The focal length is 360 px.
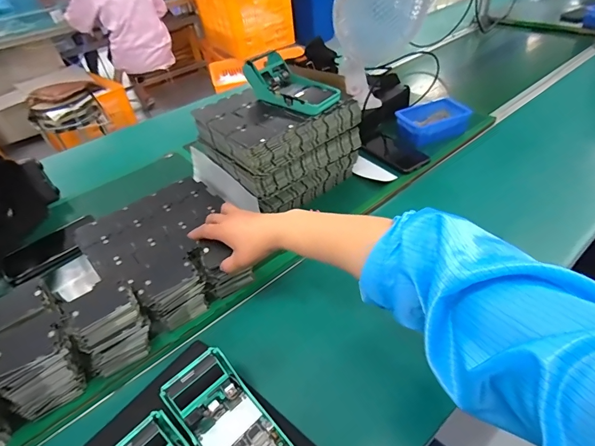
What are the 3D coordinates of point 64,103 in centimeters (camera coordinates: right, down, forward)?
(-113.3, -58.1, 176.0)

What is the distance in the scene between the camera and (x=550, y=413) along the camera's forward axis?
0.705 feet

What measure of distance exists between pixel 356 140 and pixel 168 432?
534 millimetres

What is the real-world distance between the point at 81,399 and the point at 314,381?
1.027 ft

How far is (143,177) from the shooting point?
86.3cm

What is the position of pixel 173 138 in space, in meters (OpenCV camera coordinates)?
(-0.447, -0.304, 1.300)

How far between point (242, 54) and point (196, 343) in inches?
92.33

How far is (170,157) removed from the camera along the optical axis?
881mm

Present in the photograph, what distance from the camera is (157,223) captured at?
633 millimetres

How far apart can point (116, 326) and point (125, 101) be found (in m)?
2.29

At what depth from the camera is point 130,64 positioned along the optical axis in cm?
226.8

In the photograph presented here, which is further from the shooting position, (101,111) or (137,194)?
(101,111)

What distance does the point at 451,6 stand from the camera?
1809 millimetres

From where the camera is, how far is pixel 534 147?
0.97 meters

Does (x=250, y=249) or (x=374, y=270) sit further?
(x=250, y=249)

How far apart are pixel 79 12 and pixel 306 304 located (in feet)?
7.75

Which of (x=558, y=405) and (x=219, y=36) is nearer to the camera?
(x=558, y=405)

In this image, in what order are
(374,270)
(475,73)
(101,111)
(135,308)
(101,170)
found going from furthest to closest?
(101,111)
(475,73)
(101,170)
(135,308)
(374,270)

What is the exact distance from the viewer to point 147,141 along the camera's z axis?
4.098ft

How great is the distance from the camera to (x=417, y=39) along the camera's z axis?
6.264ft

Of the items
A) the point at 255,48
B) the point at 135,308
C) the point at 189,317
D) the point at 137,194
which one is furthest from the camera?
the point at 255,48

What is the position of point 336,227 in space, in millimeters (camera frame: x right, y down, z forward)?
(46, 5, 416)
